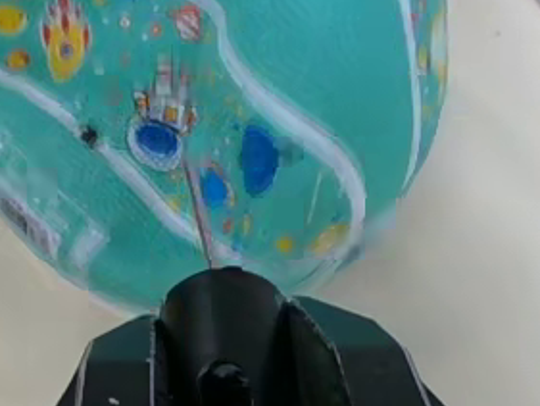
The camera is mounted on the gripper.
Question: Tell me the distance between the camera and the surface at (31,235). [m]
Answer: 0.248 metres

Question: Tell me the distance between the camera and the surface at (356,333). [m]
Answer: 0.086 metres

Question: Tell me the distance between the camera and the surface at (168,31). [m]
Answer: 0.247 metres

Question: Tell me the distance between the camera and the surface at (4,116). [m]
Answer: 0.251 metres

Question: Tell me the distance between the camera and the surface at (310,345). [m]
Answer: 0.088 metres

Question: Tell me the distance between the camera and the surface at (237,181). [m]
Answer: 0.234 metres

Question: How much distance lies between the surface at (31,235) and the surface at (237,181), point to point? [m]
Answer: 0.073 metres

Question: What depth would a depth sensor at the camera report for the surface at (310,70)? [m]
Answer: 0.225 metres

